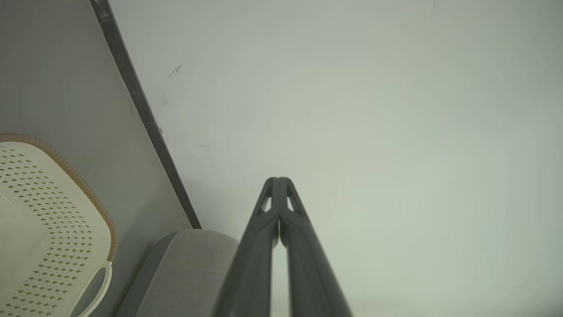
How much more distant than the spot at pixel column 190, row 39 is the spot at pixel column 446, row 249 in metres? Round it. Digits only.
0.16
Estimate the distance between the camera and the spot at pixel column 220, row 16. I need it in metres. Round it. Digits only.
0.37
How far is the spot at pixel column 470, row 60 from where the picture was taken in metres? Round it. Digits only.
0.35
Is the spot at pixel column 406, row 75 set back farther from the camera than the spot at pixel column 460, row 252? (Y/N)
N
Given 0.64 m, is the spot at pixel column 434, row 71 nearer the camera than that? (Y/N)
Y
